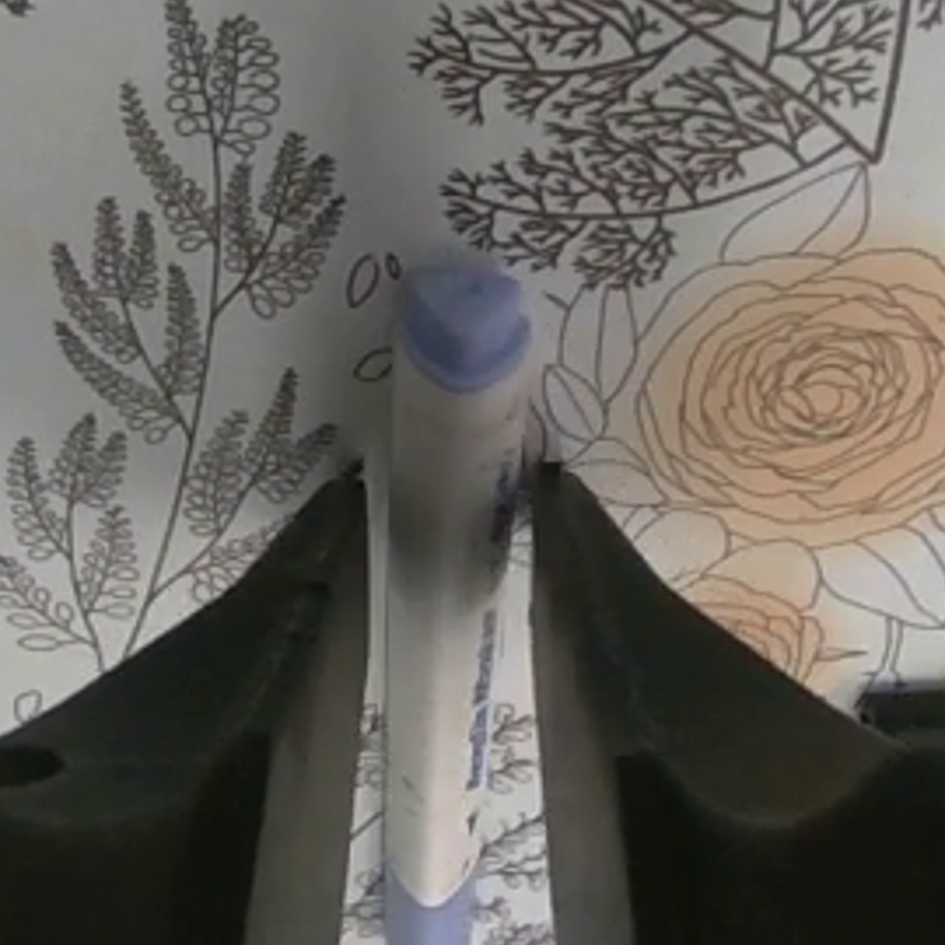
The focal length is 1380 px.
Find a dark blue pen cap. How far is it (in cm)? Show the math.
Location: (467, 327)
Edge pixels: (400, 329), (530, 329)
Span in the image = 530 - 400 = 130 px
Actual span ~ 1.2 cm
Distance from the camera = focal length * actual span / span in the image = 1380 * 1.2 / 130 = 12.7 cm
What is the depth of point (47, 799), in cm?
4.1
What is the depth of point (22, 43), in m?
0.12
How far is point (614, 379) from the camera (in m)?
0.14
